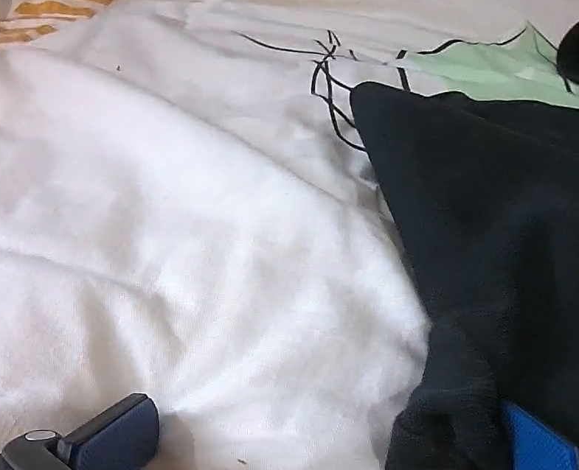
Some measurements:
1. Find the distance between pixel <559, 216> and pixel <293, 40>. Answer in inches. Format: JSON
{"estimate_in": 9.2}
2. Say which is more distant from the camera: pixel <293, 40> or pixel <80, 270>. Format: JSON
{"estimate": "pixel <293, 40>"}
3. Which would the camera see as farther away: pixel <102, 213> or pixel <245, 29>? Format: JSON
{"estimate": "pixel <245, 29>"}
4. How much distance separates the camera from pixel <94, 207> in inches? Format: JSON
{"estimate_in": 7.7}
